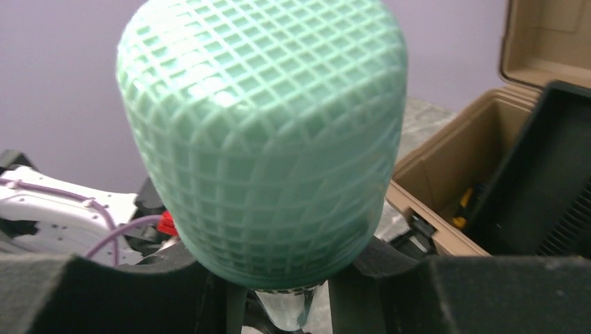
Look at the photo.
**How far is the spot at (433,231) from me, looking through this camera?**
378 mm

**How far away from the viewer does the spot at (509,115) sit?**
451 mm

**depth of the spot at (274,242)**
61 mm

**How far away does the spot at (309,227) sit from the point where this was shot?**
60 mm

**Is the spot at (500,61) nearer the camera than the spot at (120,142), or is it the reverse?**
the spot at (500,61)

